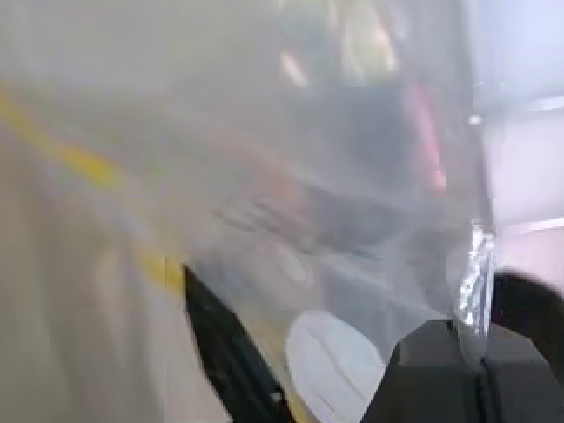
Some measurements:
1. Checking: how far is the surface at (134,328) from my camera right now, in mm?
270
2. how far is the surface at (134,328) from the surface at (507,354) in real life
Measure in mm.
212
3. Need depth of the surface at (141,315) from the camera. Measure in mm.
277
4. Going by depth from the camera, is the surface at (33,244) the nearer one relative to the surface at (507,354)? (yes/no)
no
